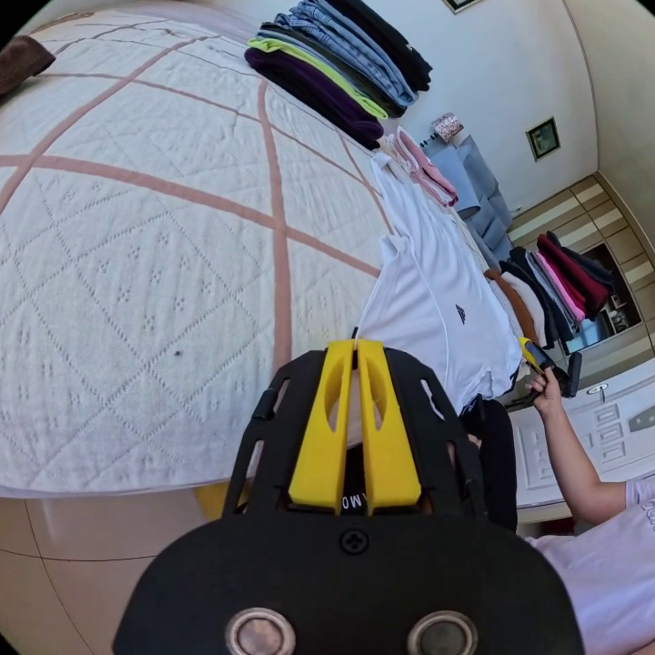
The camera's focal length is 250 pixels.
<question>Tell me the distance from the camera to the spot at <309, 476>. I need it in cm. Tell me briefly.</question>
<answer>6.4 cm, roughly.</answer>
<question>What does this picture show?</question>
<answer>A gripper with yellow fingers is held beside a bed where clothes are being folded and stacked.</answer>
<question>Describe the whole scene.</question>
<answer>A wide-angle view shows a bedroom with a quilted bed cover, a white garment laid out on the bed and stacks of folded clothes nearby. A black and yellow gripper fills the foreground, and a person on the right holds a similar yellow and black tool. A white door, a light wall with small framed pictures and a tiled floor are also visible.</answer>
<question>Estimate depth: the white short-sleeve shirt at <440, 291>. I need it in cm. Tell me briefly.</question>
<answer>41.4 cm from the camera.</answer>
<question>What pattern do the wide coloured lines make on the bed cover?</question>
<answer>A large pink grid</answer>
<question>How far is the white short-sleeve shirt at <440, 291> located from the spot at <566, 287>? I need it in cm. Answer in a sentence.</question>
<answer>The distance is about 70.8 cm.</answer>
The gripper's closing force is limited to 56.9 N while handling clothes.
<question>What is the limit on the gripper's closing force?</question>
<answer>The closing force is limited to 56.9 N.</answer>
